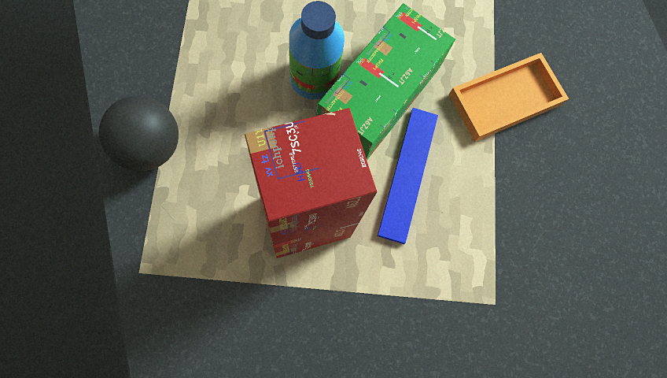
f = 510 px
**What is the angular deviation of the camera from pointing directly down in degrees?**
16

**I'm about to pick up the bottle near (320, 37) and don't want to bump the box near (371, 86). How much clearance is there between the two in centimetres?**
1.0

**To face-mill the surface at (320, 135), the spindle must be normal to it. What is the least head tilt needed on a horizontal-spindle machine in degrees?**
90

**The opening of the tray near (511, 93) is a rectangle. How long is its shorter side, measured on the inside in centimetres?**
4.9

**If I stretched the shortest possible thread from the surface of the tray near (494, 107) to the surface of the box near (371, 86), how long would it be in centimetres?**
2.5

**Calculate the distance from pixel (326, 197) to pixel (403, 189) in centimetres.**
19.2

